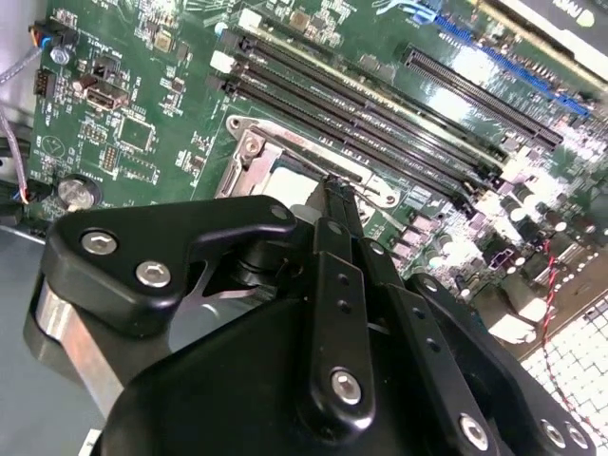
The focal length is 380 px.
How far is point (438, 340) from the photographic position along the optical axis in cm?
8.6

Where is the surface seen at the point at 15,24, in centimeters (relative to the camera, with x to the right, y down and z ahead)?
(-14.2, -10.0, 18.4)

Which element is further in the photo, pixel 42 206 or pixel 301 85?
pixel 42 206

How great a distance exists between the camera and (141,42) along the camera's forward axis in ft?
0.570

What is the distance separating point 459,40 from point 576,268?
0.147 metres

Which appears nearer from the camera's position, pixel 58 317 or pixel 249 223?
pixel 58 317

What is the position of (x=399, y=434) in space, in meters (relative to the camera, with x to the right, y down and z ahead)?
(0.017, 0.038, 0.067)

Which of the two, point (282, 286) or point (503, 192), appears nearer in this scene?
point (282, 286)

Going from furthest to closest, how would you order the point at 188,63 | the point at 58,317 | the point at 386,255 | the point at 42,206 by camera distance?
the point at 42,206
the point at 188,63
the point at 386,255
the point at 58,317

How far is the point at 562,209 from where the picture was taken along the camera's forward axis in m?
0.212

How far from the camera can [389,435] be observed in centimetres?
6.6

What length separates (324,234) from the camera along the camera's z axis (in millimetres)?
117

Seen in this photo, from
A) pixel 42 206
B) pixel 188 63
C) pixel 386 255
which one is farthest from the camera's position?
pixel 42 206

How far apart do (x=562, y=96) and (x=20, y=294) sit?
11.34 inches

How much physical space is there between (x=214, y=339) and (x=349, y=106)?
14.4 centimetres

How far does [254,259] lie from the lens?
10.7 centimetres

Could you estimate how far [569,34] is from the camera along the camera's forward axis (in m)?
0.105

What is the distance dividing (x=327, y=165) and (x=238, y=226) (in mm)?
111

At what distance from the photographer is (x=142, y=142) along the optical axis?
0.200 meters

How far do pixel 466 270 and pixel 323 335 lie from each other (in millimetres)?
192

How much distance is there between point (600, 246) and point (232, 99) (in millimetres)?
216

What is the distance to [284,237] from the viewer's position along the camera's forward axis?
0.109m

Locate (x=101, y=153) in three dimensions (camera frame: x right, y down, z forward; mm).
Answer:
(-110, -40, 204)
